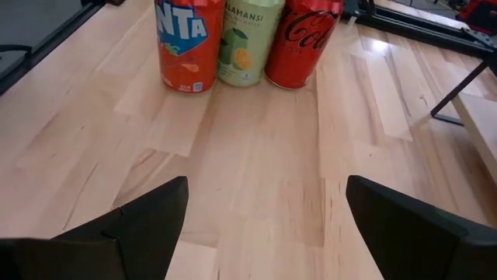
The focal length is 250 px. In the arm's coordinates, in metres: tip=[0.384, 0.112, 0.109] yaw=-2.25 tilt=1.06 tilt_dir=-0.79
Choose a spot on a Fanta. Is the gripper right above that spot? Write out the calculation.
Fanta: pixel (189, 18)
Going straight down, the gripper lands at: (229, 259)
Error right in the image: about -0.060 m
Error up in the image: about 0.170 m
Image right, in the arm's axes = (cos(yaw), sin(yaw)) = (cos(-2.25), sin(-2.25)) = (-0.628, -0.778)
Image up, in the arm's axes = (-sin(yaw), cos(yaw)) = (0.778, -0.628)
Move = error right * image right + error up * image up = -0.060 * (-0.628, -0.778) + 0.170 * (0.778, -0.628) = (0.170, -0.060) m
New position = tip + move = (0.384, 0.112) + (0.170, -0.060) = (0.554, 0.052) m
Distance to move = sqrt(0.170^2 + (-0.060)^2) = 0.180 m
Lined up (within 0.02 m)? 0.180 >= 0.02, so no
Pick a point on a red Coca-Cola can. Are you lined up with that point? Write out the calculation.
Red Coca-Cola can: pixel (311, 15)
Going straight down, the gripper lands at: (229, 259)
Error right in the image: about 0.060 m
Error up in the image: about 0.212 m
Image right, in the arm's axes = (cos(yaw), sin(yaw)) = (cos(-2.25), sin(-2.25)) = (-0.628, -0.778)
Image up, in the arm's axes = (-sin(yaw), cos(yaw)) = (0.778, -0.628)
Move = error right * image right + error up * image up = 0.060 * (-0.628, -0.778) + 0.212 * (0.778, -0.628) = (0.127, -0.180) m
New position = tip + move = (0.384, 0.112) + (0.127, -0.180) = (0.511, -0.068) m
Distance to move = sqrt(0.127^2 + (-0.180)^2) = 0.220 m
Lined up (within 0.02 m)? 0.220 >= 0.02, so no
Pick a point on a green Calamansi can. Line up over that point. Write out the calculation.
Green Calamansi can: pixel (251, 15)
Going straight down, the gripper lands at: (229, 259)
Error right in the image: about -0.003 m
Error up in the image: about 0.199 m
Image right, in the arm's axes = (cos(yaw), sin(yaw)) = (cos(-2.25), sin(-2.25)) = (-0.628, -0.778)
Image up, in the arm's axes = (-sin(yaw), cos(yaw)) = (0.778, -0.628)
Move = error right * image right + error up * image up = -0.003 * (-0.628, -0.778) + 0.199 * (0.778, -0.628) = (0.157, -0.123) m
New position = tip + move = (0.384, 0.112) + (0.157, -0.123) = (0.541, -0.011) m
Distance to move = sqrt(0.157^2 + (-0.123)^2) = 0.199 m
Lined up already (within 0.02 m)? 0.199 >= 0.02, so no
